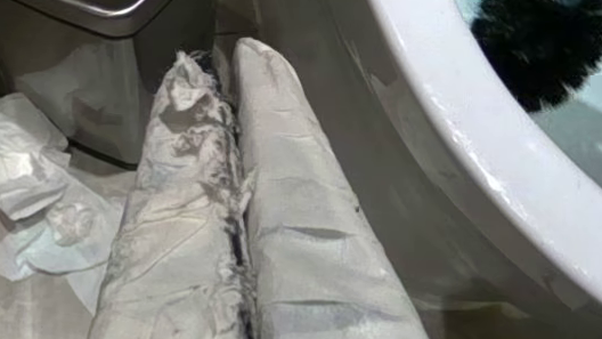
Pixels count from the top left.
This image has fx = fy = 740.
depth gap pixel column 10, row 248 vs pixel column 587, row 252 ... 339 mm
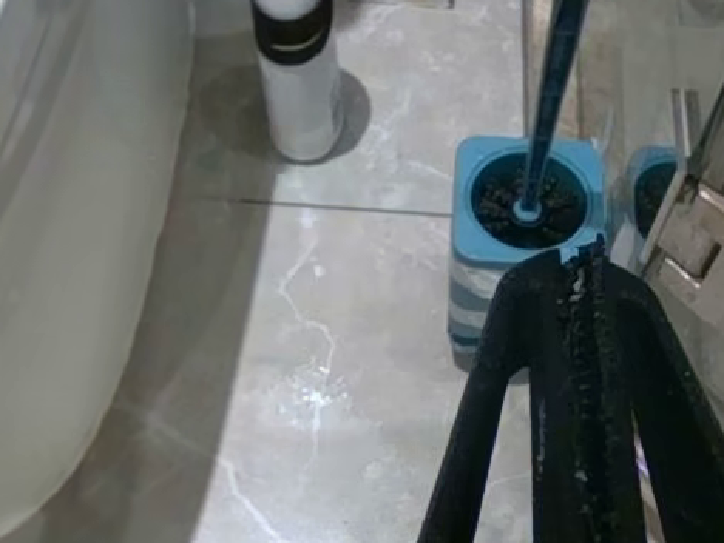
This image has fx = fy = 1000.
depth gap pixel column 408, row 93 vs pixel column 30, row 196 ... 321 mm
